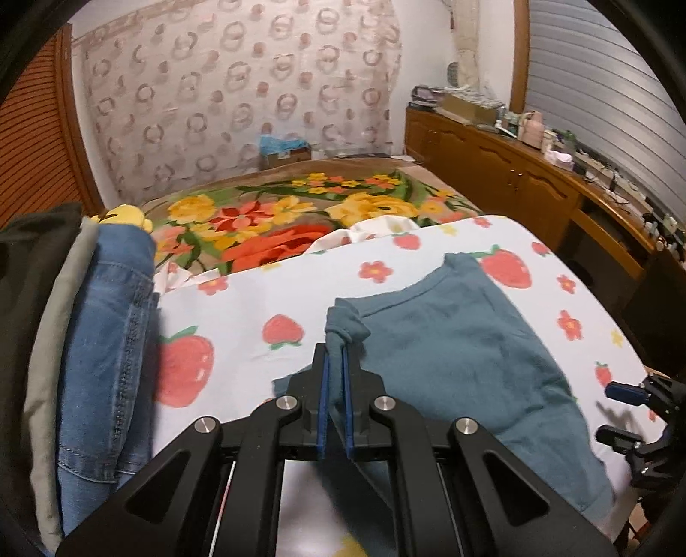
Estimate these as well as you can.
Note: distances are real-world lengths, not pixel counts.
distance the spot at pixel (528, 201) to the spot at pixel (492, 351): 131.6 centimeters.
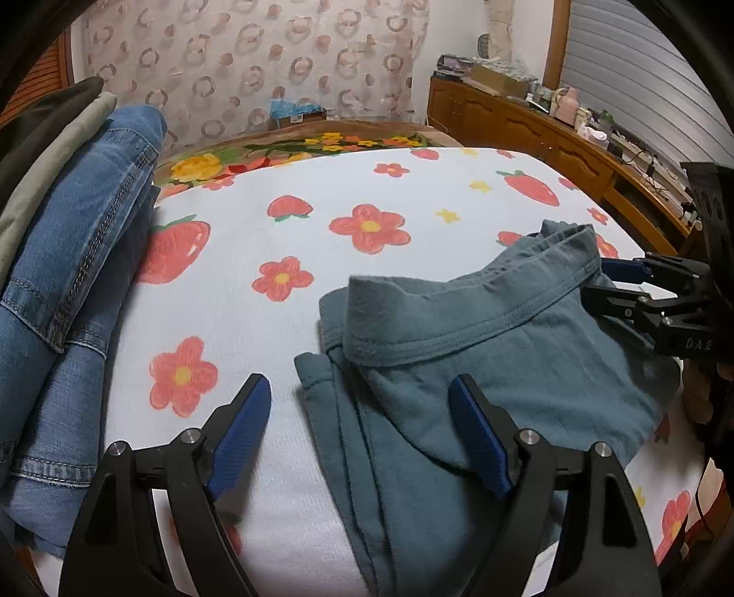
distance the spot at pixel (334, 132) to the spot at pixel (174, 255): 112.7 centimeters.
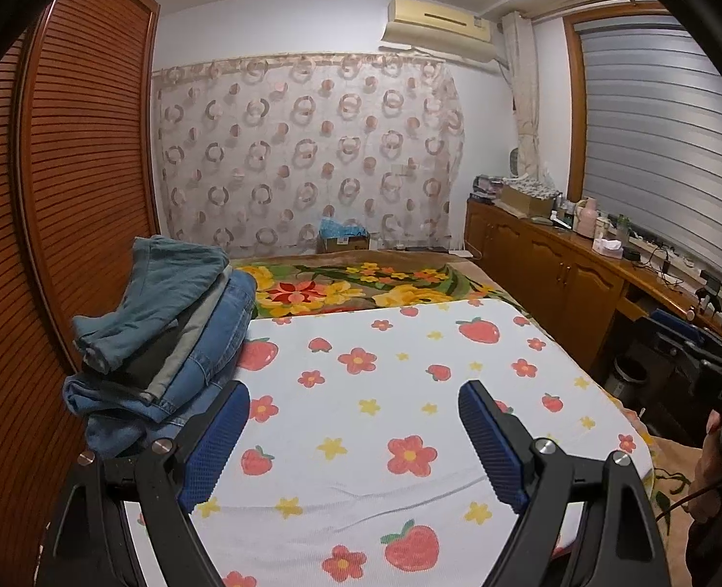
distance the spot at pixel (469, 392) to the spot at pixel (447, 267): 147.6 centimeters.
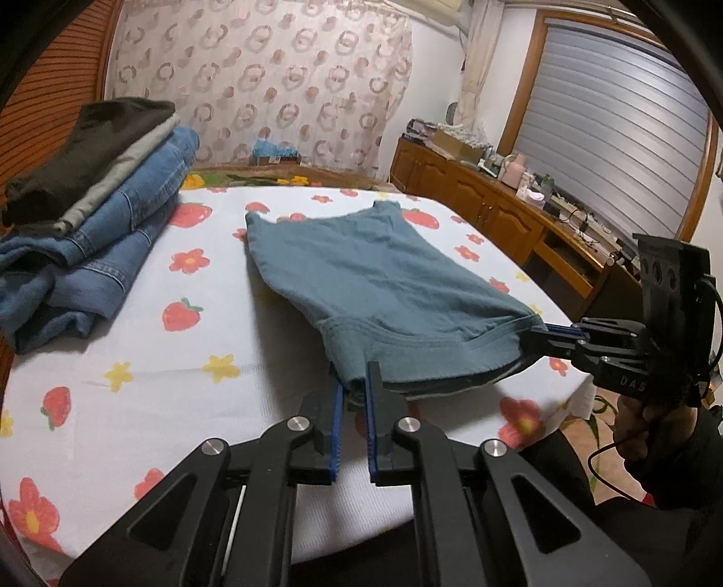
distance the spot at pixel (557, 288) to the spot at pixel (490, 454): 146.7 centimeters.
